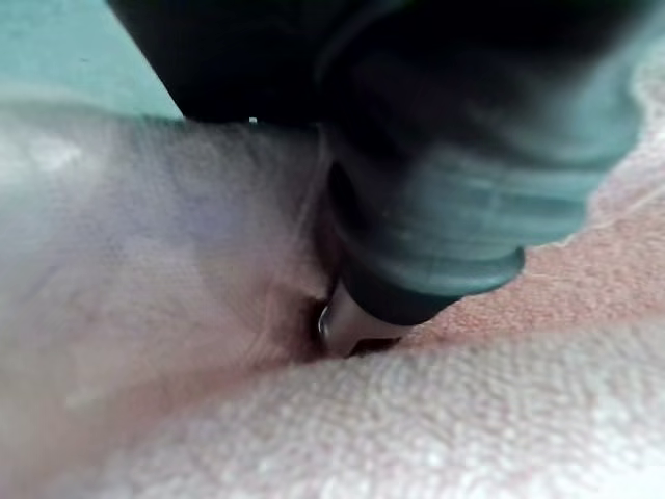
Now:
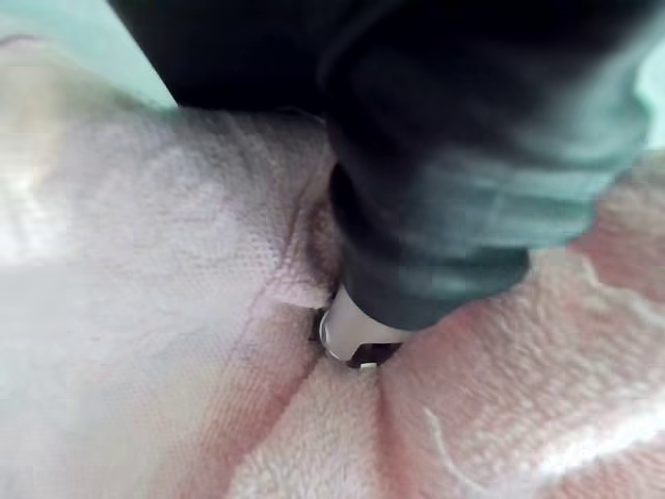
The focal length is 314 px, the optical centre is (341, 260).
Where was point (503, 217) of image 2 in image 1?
moved
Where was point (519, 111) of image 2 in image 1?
on the gripper
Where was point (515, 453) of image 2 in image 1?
out of view
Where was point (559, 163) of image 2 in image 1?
on the gripper
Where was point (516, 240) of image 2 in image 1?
moved
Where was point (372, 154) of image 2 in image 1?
on the gripper
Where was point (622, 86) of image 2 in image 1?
on the gripper
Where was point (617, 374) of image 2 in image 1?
out of view
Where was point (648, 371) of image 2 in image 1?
out of view
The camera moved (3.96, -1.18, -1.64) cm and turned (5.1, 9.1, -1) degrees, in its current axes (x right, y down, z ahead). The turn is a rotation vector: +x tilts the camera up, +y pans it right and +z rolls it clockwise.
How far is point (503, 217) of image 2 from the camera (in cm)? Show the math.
Match in image 1: it moved, so can't triangulate
Depth by eye ≈ 7.2 cm
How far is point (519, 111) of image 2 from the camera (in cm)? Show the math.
Match in image 1: it moves with the camera, so can't triangulate
Depth by eye ≈ 4.8 cm
